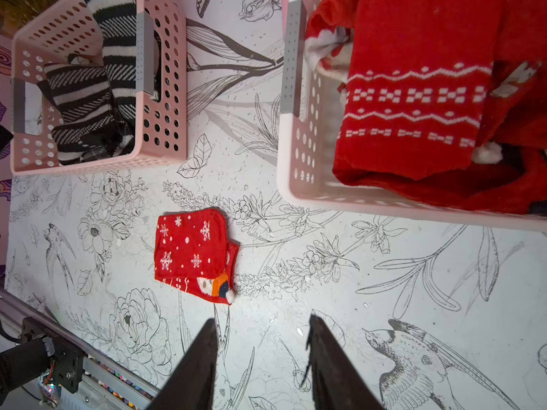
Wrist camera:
The picture puts the point at 489,195 at a depth of 0.153 m.
The distance from the camera to the point at 442,194 is 0.164 m.
Judging by eye, the point at 271,46 is 0.269 m from the camera.
The distance between the lens and the point at 104,226 is 0.379 m.
Comparing the point at 378,339 and the point at 21,233, the more distant object is the point at 21,233.
